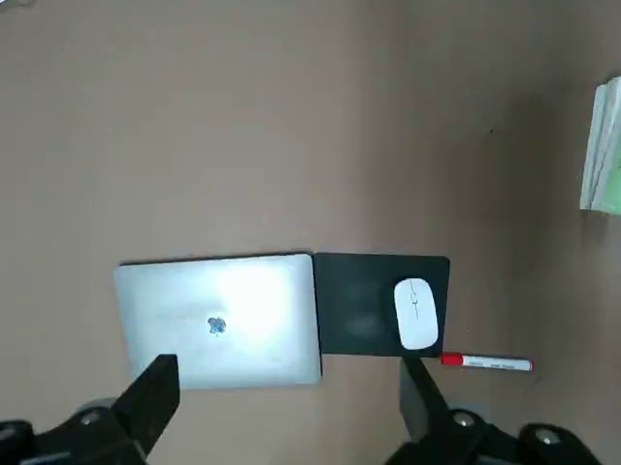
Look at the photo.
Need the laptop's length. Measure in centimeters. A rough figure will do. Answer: End to end, the laptop spans about 30 centimeters.
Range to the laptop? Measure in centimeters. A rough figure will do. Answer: The laptop is at a depth of 58 centimeters.
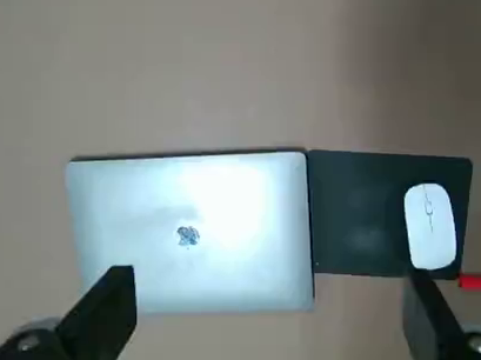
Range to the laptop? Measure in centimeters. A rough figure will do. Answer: The laptop is at a depth of 58 centimeters.
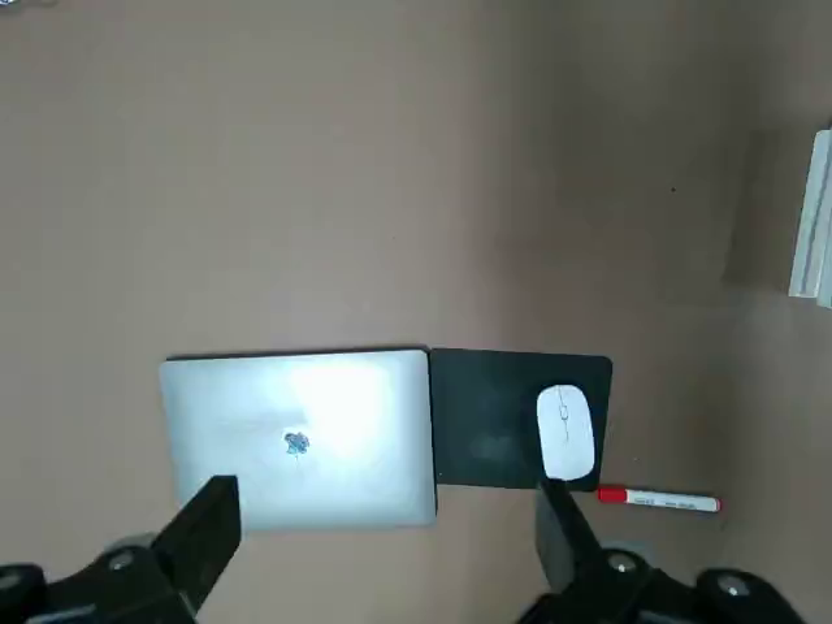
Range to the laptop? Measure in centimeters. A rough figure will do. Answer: The laptop is at a depth of 57 centimeters.
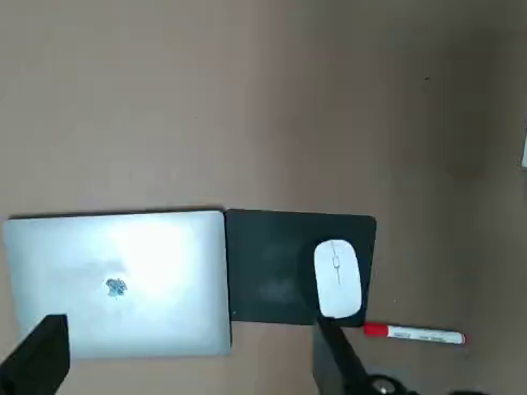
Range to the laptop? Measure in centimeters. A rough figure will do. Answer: The laptop is at a depth of 57 centimeters.
